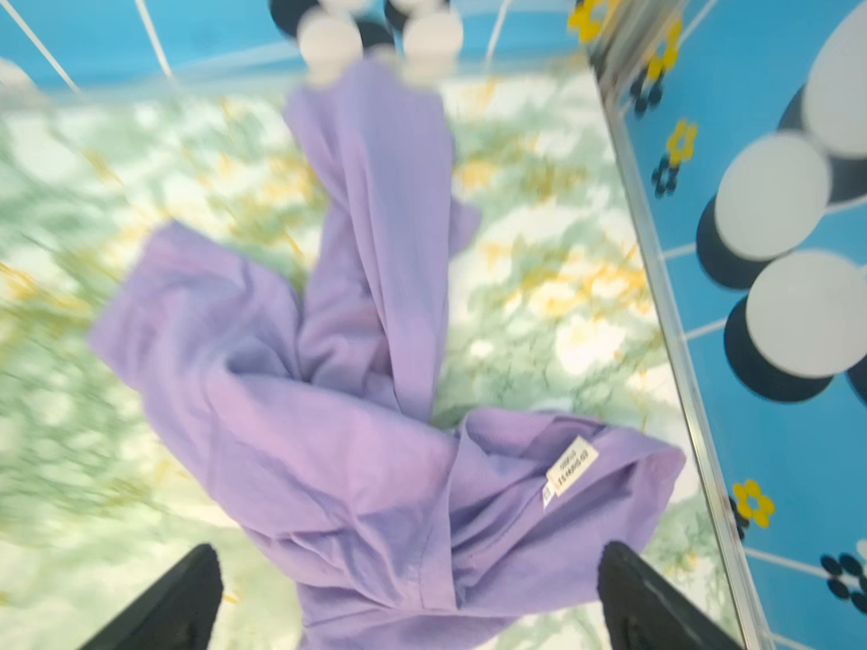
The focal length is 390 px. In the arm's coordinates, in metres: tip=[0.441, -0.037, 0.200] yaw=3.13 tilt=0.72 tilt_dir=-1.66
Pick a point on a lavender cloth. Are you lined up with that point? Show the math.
Lavender cloth: pixel (405, 524)
Spot straight below the gripper: (384, 494)
Error right in the picture ≈ 0.012 m
Error up in the picture ≈ -0.016 m
Picture right, in the arm's axes = (cos(yaw), sin(yaw)) = (cos(3.13), sin(3.13)) = (-1.000, 0.012)
Picture up, in the arm's axes = (-sin(yaw), cos(yaw)) = (-0.012, -1.000)
Move = error right * picture right + error up * picture up = 0.012 * (-1.000, 0.012) + (-0.016) * (-0.012, -1.000) = (-0.012, 0.016) m
New position = tip + move = (0.441, -0.037) + (-0.012, 0.016) = (0.429, -0.021) m
Distance to move = sqrt((-0.012)^2 + 0.016^2) = 0.02000 m
Lined up (within 0.02 m)? 0.02000 >= 0.02, so no
